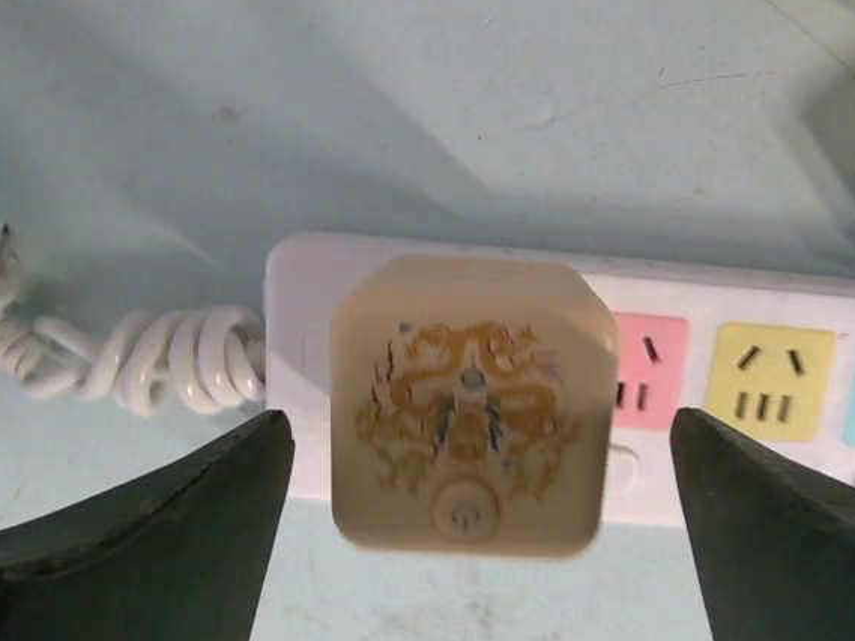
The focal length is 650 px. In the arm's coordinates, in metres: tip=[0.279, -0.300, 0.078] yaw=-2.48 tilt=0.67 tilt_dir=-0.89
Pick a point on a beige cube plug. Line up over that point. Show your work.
Beige cube plug: pixel (472, 397)
Spot straight below the gripper: (482, 421)
Offset right in the image ≈ -0.002 m
Offset up in the image ≈ 0.013 m
Image right, in the arm's axes = (cos(yaw), sin(yaw)) = (cos(-2.48), sin(-2.48)) = (-0.789, -0.614)
Image up, in the arm's axes = (-sin(yaw), cos(yaw)) = (0.614, -0.789)
Move = offset right * image right + offset up * image up = -0.002 * (-0.789, -0.614) + 0.013 * (0.614, -0.789) = (0.010, -0.009) m
Goal = tip + move = (0.279, -0.300) + (0.010, -0.009) = (0.289, -0.309) m
Length of the move = sqrt(0.010^2 + (-0.009)^2) = 0.013 m
Lined up before moving (within 0.02 m)? 0.013 < 0.02, so yes
